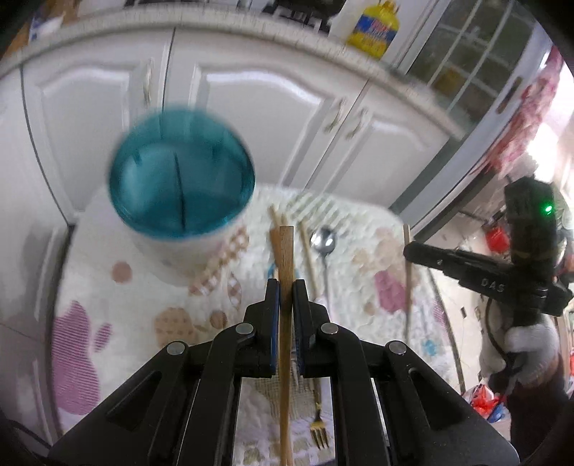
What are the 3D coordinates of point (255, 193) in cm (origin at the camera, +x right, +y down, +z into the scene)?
(-4.3, -6.3, 33.5)

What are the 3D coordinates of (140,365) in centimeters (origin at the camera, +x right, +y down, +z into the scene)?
(-13.8, 12.6, 15.1)

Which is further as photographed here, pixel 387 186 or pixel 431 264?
pixel 387 186

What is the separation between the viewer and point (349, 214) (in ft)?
1.261

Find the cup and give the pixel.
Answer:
(180, 200)

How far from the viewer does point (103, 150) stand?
1.313 feet

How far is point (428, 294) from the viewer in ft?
1.105

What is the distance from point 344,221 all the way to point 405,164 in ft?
1.684

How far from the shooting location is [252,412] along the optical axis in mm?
163

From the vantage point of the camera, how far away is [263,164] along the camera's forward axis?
59.2cm

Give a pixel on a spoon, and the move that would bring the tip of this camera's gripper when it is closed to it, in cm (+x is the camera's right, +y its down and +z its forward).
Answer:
(324,240), offset (5.7, -2.6, 17.6)

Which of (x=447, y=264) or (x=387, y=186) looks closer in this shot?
(x=447, y=264)

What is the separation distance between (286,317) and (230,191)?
120 millimetres

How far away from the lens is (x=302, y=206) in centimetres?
35.3

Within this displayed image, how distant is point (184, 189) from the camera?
20.9 centimetres

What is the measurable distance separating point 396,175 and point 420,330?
0.610 metres

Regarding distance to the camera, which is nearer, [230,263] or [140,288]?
[140,288]

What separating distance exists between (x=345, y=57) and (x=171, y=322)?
1.757ft

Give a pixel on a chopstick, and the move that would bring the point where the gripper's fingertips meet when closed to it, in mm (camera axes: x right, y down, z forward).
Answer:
(286, 286), offset (2, -7, -13)

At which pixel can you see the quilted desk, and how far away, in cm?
(358,251), 34.2 cm

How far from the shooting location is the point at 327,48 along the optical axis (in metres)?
0.318
